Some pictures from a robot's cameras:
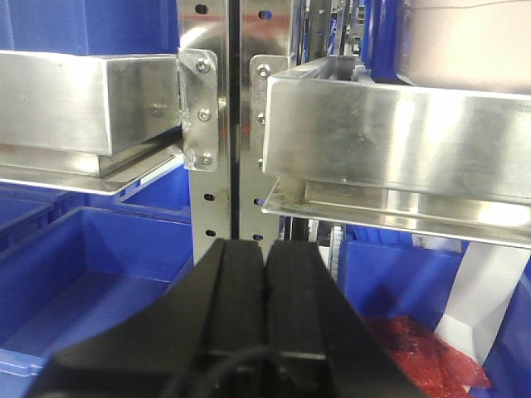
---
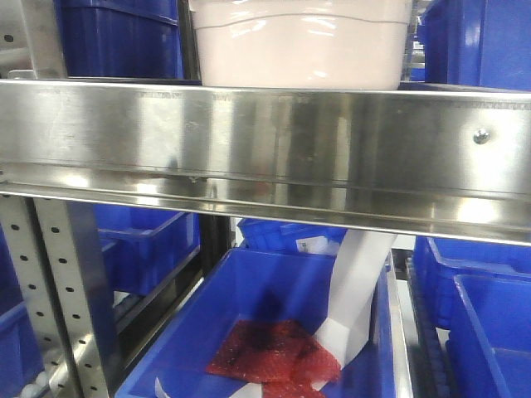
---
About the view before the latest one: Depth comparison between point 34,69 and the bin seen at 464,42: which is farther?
bin seen at 464,42
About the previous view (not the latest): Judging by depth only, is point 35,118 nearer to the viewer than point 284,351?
no
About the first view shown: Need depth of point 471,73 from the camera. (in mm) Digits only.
480
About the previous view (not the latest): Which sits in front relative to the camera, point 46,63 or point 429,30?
point 46,63
